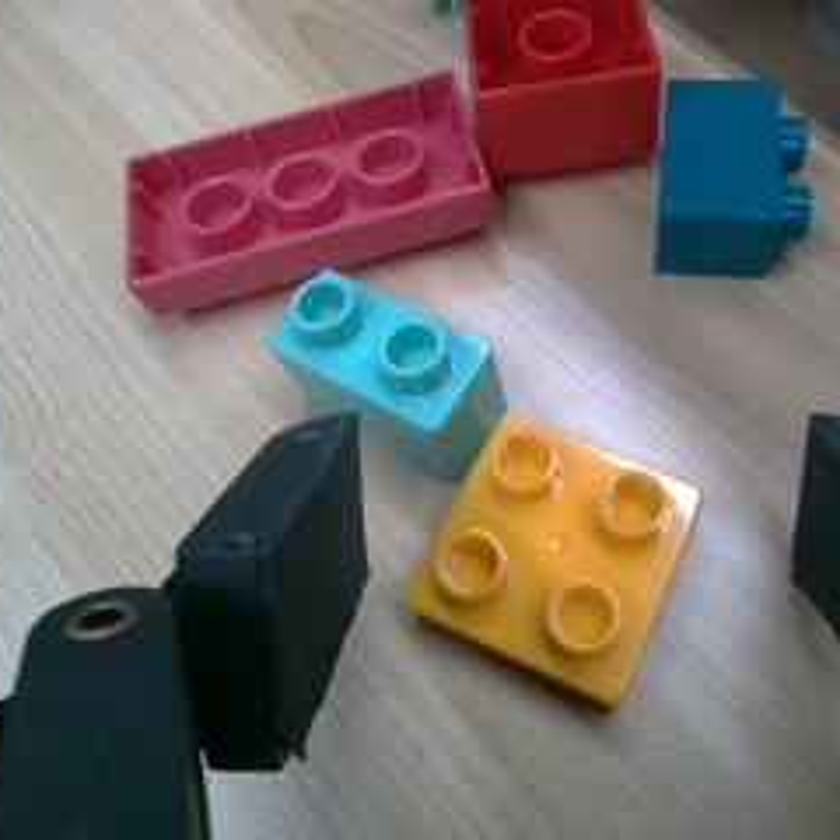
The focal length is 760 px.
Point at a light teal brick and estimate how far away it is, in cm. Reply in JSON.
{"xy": [393, 372], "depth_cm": 10.3}
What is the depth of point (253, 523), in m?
0.069
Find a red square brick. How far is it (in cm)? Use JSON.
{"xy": [561, 78], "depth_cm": 13.3}
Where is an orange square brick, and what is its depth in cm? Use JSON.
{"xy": [558, 554], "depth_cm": 10.2}
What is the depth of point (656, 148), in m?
0.145
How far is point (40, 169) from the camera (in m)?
0.164
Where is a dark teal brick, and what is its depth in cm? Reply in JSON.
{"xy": [726, 176], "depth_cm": 12.2}
